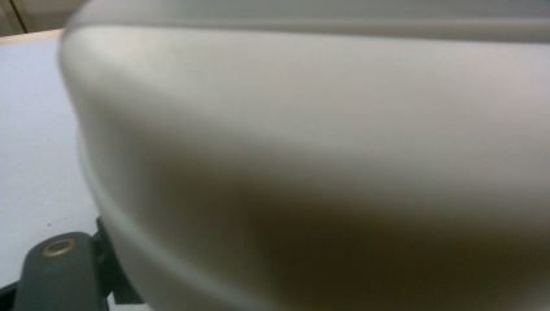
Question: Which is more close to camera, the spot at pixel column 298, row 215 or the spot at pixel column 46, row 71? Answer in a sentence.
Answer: From the camera's viewpoint, the closer of the spot at pixel column 298, row 215 and the spot at pixel column 46, row 71 is the spot at pixel column 298, row 215.

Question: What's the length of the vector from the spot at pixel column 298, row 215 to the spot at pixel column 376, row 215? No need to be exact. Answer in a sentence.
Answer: The spot at pixel column 298, row 215 and the spot at pixel column 376, row 215 are 2 cm apart.

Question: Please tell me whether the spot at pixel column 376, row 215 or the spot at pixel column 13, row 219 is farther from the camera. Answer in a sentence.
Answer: Of the two, the spot at pixel column 376, row 215 and the spot at pixel column 13, row 219, the farther is the spot at pixel column 13, row 219.

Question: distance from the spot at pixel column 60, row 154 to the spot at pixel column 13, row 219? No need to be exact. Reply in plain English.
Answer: Straight-line distance, the spot at pixel column 60, row 154 to the spot at pixel column 13, row 219: 5 cm.

